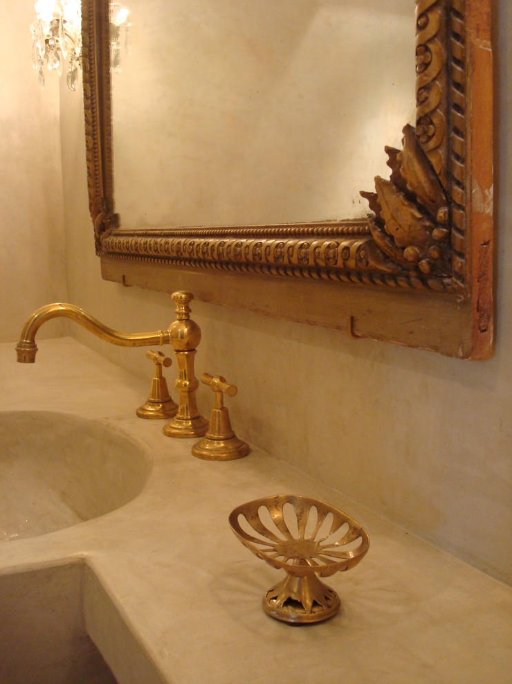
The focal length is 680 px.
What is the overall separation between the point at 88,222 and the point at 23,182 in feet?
0.93

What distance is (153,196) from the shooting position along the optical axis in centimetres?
111

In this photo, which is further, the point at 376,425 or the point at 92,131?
the point at 92,131

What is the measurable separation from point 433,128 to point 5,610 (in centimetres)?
53

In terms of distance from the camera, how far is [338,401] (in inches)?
28.5

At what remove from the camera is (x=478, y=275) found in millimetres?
509

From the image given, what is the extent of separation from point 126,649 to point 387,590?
0.68 feet

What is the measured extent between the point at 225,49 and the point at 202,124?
0.35 feet

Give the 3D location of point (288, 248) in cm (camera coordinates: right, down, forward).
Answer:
(3, -9, 69)

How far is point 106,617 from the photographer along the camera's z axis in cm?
55

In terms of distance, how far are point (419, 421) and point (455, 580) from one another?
14cm

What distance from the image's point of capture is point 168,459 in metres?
0.85

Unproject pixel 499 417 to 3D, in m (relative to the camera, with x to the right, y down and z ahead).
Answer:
(0.19, 0.06, 0.53)

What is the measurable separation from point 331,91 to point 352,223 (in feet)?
0.47

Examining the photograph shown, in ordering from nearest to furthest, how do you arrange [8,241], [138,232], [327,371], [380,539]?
[380,539] < [327,371] < [138,232] < [8,241]

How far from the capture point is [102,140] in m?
1.31

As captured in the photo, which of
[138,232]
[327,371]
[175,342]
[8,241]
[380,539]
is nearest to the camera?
[380,539]

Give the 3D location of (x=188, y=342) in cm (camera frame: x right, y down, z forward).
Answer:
(-9, 0, 91)

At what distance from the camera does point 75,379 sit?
4.27 ft

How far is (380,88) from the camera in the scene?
1.94 ft

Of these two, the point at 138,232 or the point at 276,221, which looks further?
the point at 138,232

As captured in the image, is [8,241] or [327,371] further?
[8,241]

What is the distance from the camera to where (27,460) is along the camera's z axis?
112cm
